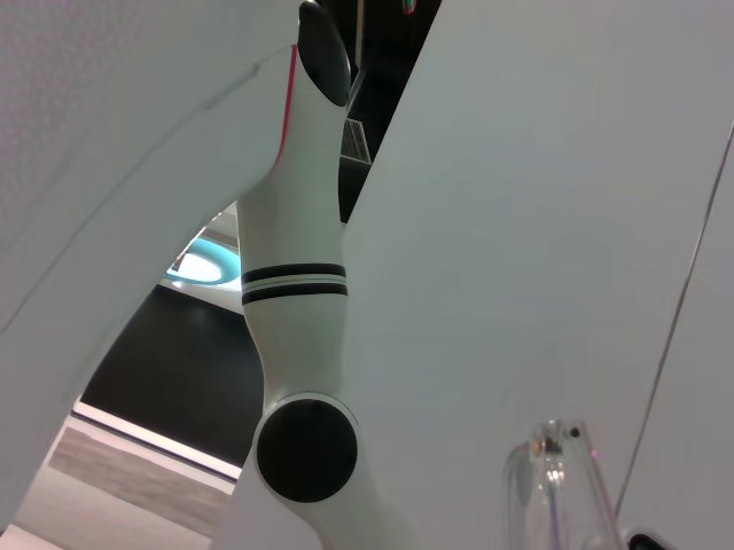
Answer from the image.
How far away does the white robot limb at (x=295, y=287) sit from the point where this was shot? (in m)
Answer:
0.437 m
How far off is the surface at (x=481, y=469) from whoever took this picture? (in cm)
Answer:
73.4 cm
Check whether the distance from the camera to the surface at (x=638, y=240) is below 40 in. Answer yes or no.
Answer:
yes
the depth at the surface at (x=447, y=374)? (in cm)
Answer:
76.4 cm
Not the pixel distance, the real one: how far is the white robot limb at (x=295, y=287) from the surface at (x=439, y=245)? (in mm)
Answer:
392 mm
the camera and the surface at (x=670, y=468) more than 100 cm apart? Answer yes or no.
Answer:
no
